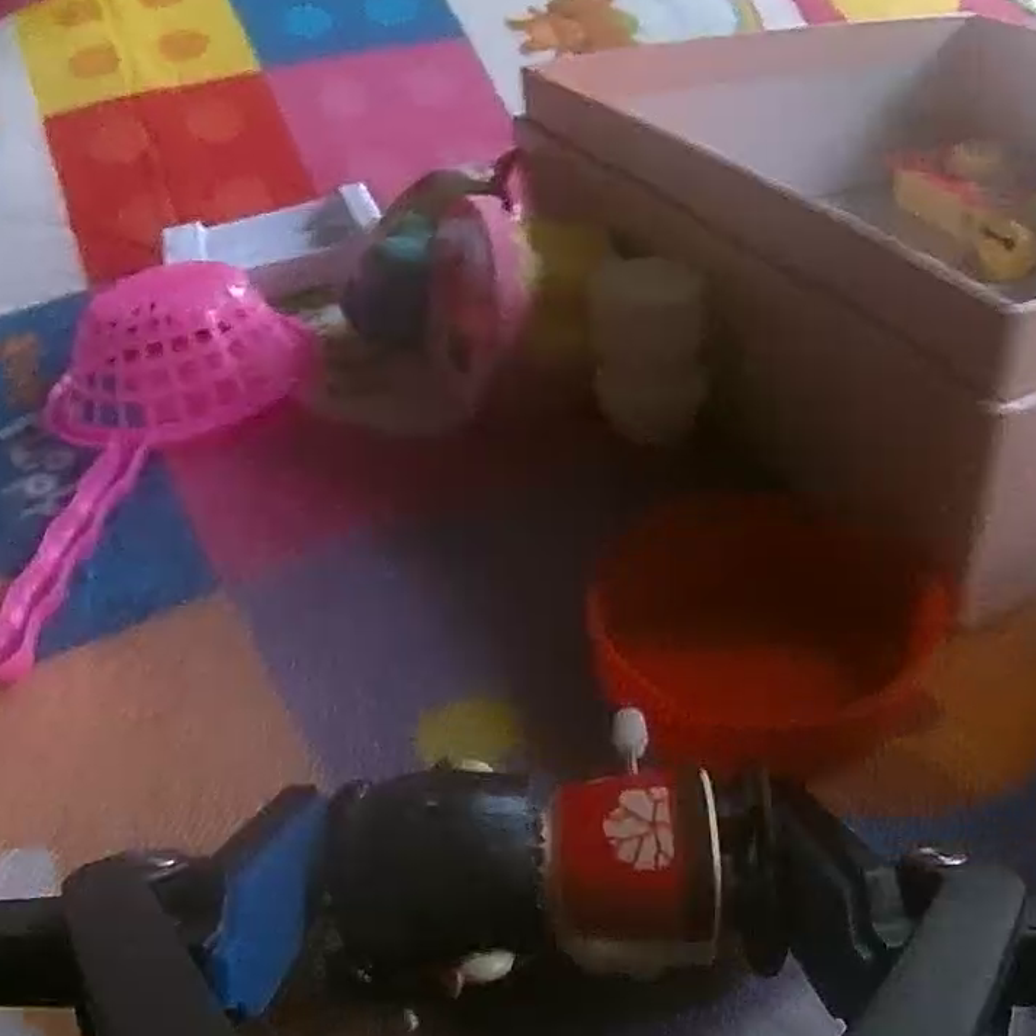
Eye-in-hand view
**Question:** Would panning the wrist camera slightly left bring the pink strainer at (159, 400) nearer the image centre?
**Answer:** yes

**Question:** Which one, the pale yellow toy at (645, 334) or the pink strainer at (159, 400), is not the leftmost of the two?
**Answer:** the pale yellow toy

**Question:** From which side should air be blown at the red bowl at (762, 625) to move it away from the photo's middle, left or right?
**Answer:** left

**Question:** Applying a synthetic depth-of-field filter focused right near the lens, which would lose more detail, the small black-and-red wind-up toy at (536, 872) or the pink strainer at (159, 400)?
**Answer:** the pink strainer

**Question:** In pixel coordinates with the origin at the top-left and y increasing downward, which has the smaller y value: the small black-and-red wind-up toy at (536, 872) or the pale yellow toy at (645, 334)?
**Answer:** the pale yellow toy

